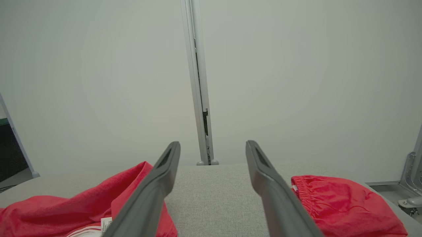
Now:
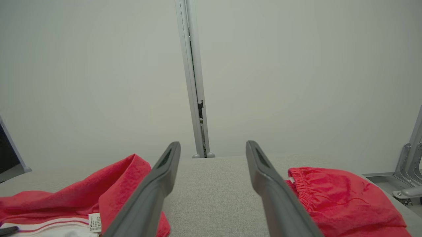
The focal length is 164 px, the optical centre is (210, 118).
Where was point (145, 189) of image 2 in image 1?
on the gripper
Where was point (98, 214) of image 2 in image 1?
[110, 218]
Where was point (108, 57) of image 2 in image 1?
[117, 67]
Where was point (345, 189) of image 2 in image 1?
[346, 197]
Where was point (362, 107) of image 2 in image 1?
[365, 115]
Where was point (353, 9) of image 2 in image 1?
[354, 21]
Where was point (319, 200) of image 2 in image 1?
[322, 208]
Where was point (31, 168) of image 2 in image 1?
[39, 173]
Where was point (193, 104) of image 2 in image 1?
[197, 112]
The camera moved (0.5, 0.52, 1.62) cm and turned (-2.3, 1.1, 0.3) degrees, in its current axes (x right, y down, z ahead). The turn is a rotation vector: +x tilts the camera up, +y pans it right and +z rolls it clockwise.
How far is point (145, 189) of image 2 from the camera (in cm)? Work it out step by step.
Match in image 1: it moves with the camera, so can't triangulate
Estimated depth: about 7.6 cm
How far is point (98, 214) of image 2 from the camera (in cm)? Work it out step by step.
Match in image 1: (110, 218)
Lens distortion: small
Without the rotation = (110, 218) rotated by (2.3, -1.1, -0.3) degrees = (109, 211)
Parallax in x = 109 - 98 = 11 px
Pixels from centre = 109 - 210 = -101 px
Depth = (focal length * move right - pixels from centre * move ahead) / parallax = (164 * 0.5 - (-101) * 1.62) / 11 = (82 - (-163.62)) / 11 = 245.62 / 11 = 22.3 cm
